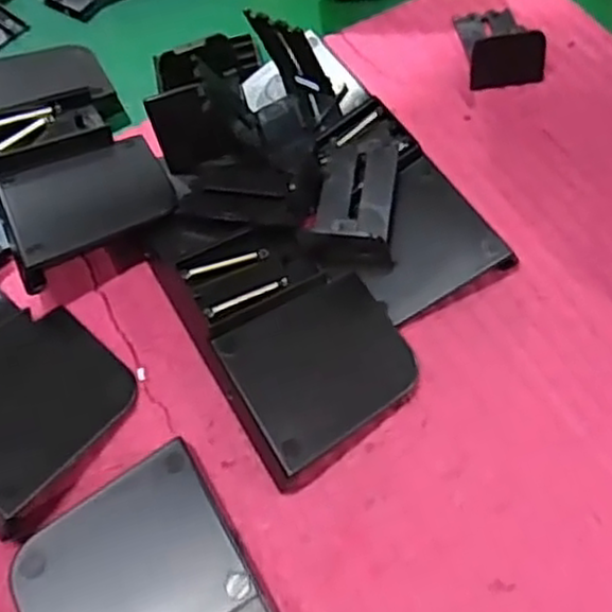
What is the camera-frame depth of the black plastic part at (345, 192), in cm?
35.3
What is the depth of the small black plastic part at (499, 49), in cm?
41.5
